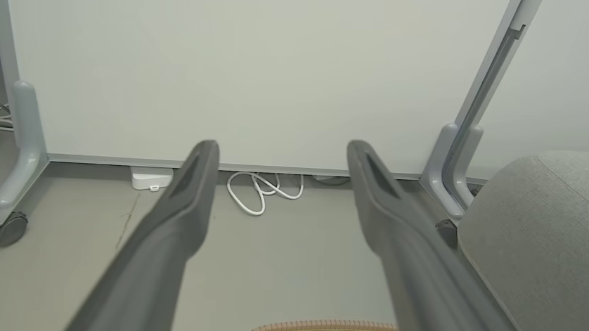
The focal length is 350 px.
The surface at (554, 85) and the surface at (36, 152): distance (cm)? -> 121.5cm
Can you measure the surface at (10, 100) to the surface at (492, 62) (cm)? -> 103.3cm
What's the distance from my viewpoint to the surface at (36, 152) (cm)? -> 70.6cm
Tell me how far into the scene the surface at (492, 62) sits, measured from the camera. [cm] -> 77.5cm
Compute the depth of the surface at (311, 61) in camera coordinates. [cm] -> 70.1cm
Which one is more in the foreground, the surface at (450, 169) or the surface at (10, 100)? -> the surface at (10, 100)
